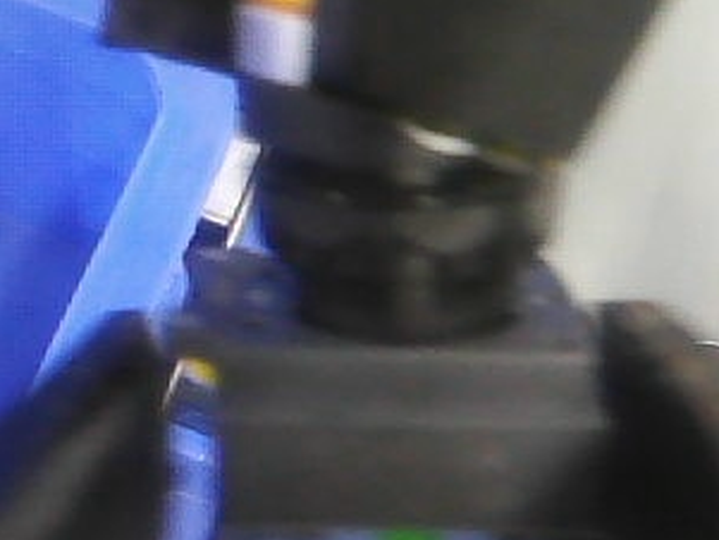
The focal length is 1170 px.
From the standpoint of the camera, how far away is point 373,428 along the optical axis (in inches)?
3.58

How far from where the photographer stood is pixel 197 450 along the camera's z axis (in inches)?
4.32

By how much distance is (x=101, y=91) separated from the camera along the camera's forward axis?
0.258 m

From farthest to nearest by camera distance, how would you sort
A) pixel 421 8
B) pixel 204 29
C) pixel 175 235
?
pixel 175 235, pixel 204 29, pixel 421 8

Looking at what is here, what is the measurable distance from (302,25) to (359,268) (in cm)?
2.0

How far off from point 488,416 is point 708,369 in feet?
0.060

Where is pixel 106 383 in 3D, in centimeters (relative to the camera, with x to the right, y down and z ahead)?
(-2.0, 0.9, 9.7)

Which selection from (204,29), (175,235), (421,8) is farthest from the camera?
(175,235)

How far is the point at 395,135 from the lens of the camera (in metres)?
0.084

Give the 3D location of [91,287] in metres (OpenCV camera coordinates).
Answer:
(-0.047, 0.003, 0.211)

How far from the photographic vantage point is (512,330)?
0.095 m

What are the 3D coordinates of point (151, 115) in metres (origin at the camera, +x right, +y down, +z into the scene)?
(-0.045, -0.033, 0.254)

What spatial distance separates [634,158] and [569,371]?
1012 millimetres

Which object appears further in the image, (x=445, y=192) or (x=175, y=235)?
(x=175, y=235)

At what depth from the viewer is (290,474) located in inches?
3.63

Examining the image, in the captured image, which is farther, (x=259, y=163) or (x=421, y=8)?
(x=259, y=163)

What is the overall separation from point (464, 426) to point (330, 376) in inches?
0.43

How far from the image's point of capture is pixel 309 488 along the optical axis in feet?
0.304

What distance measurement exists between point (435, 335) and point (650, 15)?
0.032 metres

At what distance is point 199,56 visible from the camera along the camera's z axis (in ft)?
0.323

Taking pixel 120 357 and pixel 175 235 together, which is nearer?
pixel 120 357

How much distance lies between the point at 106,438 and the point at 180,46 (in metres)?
0.032

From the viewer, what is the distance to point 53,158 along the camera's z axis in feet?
1.038
